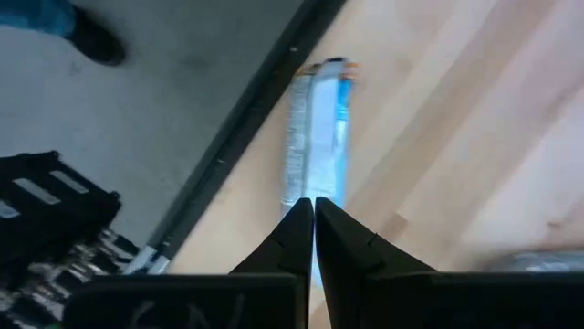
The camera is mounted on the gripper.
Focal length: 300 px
spatial distance the blue-and-silver granola bar at pixel (318, 129) to the black rail at pixel (242, 123) (millimetres): 50
direct distance pixel (275, 150)–pixel (519, 117) (millimetres): 145
far object the blue-and-silver granola bar at pixel (318, 129) vs pixel (275, 150): pixel (275, 150)
the black rail at pixel (242, 123) depth value (millimetres): 180
